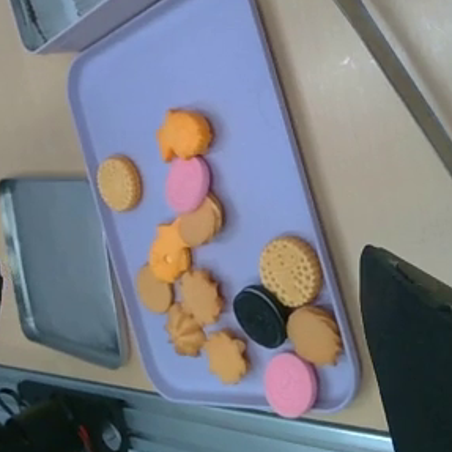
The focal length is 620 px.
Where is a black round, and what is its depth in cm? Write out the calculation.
Pixel: (262, 317)
Opposite edges: (237, 295), (285, 337)
Size in pixels = sqrt((285 - 237)^2 + (337 - 295)^2) = 64 px
Real size ≈ 4.6 cm
Distance = focal length * real size / size in pixels = 620 * 4.6 / 64 = 44.6 cm
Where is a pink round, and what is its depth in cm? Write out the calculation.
Pixel: (288, 380)
Opposite edges: (291, 353), (291, 418)
Size in pixels = 418 - 353 = 65 px
Real size ≈ 4.4 cm
Distance = focal length * real size / size in pixels = 620 * 4.4 / 65 = 42.0 cm
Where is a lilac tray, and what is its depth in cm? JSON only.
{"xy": [194, 52], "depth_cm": 45.8}
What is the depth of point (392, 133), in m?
0.357
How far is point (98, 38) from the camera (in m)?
0.529
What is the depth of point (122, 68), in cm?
52.3
